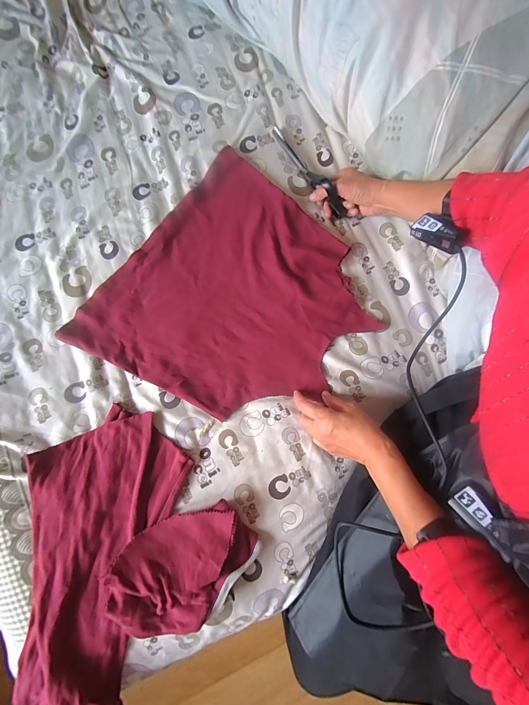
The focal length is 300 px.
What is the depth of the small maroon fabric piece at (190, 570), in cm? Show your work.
Edges: (225, 503), (126, 635)
Real size: about 24.2 cm
Apparent size = sqrt((225 - 126)^2 + (635 - 503)^2) = 165 px
Distance = focal length * real size / apparent size = 300 * 24.2 / 165 = 44.0 cm
